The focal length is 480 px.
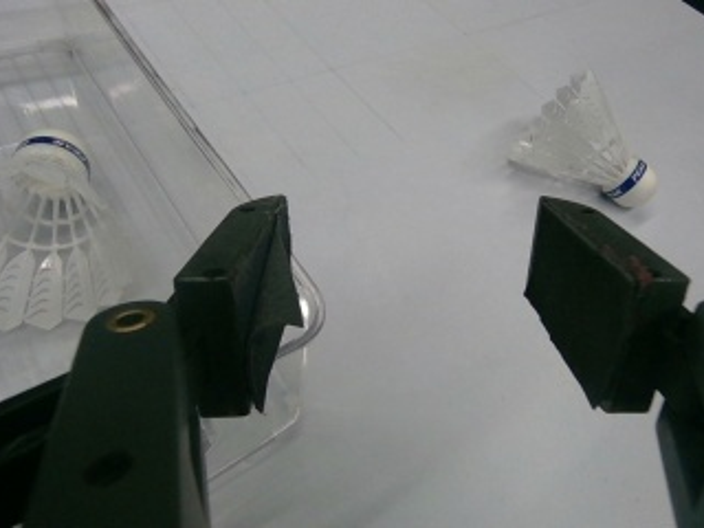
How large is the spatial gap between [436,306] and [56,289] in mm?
150

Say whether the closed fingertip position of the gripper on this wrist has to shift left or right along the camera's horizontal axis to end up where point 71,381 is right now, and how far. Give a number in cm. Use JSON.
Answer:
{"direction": "left", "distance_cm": 4.9}

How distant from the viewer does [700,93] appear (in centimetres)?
35.7

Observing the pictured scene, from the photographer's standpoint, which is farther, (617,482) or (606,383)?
(617,482)

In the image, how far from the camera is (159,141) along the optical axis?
0.803 feet

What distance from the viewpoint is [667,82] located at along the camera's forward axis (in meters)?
0.359

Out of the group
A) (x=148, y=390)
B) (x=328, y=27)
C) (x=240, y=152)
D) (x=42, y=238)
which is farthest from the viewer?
(x=328, y=27)

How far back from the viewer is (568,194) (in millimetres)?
268

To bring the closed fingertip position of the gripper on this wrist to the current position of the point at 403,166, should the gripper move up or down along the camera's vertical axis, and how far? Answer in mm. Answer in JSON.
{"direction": "up", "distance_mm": 49}

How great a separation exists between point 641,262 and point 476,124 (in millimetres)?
231

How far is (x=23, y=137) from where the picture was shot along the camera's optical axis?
0.766 ft

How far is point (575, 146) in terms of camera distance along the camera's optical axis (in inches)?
9.37

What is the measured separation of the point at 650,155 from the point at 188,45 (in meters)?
0.302

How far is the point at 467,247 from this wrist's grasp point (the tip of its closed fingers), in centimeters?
13.5

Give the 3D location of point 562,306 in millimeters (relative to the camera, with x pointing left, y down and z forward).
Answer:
(-44, 9, 97)

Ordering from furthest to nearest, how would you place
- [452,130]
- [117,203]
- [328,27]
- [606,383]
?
[328,27] > [452,130] > [117,203] > [606,383]

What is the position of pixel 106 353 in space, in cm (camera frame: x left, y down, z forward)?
(3.4, 1.3, 7.0)

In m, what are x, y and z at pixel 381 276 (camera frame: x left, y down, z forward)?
(-0.014, 0.006, 0.217)

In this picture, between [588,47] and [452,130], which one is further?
[588,47]

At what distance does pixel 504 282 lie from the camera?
225 millimetres

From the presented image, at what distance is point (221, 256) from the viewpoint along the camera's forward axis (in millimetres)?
86

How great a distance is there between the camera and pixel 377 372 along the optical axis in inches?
7.48

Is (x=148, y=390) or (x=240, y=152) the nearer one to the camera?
(x=148, y=390)

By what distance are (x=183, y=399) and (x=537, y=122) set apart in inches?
11.20

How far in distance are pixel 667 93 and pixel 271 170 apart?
31.5 cm

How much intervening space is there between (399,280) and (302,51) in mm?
177

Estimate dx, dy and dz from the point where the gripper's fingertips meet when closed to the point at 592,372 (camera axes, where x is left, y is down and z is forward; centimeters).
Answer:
(-3.3, 2.5, -2.0)
